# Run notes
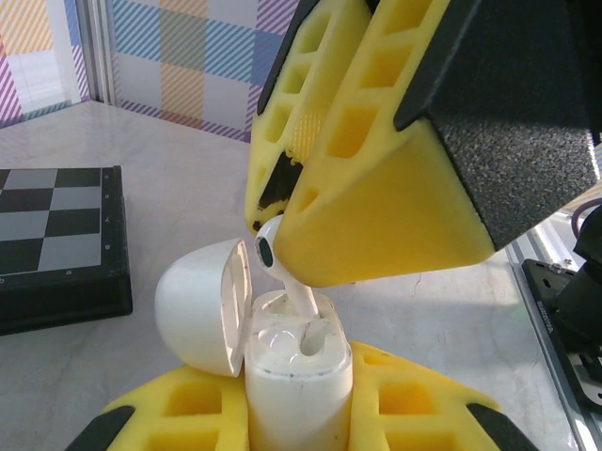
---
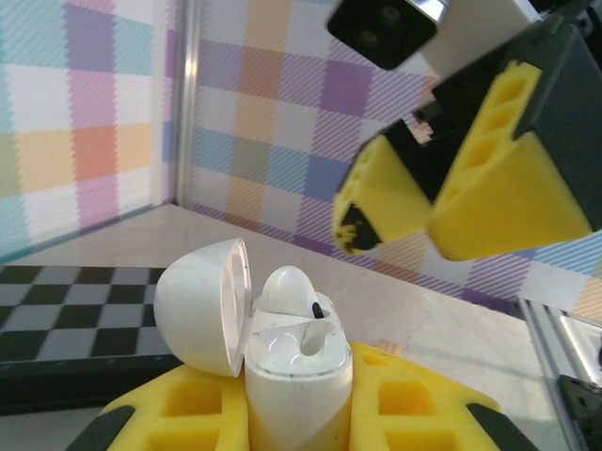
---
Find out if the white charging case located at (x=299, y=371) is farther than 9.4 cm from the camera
nope
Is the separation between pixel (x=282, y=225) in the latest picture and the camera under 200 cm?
yep
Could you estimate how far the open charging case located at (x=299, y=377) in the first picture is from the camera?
5.9 cm
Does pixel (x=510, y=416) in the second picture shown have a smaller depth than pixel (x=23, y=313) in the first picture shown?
nope
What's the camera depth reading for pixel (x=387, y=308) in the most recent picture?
55.8 cm
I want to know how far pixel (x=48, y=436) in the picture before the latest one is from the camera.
21.5 cm
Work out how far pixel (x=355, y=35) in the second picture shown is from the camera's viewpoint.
17.1 cm
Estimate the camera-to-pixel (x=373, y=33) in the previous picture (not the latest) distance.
6.8 cm
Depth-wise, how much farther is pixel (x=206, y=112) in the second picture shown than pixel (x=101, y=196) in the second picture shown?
12.5 cm
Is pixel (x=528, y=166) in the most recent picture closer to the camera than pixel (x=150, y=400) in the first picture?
nope
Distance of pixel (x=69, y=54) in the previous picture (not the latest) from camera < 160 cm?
yep
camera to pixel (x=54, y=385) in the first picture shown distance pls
23.9 cm
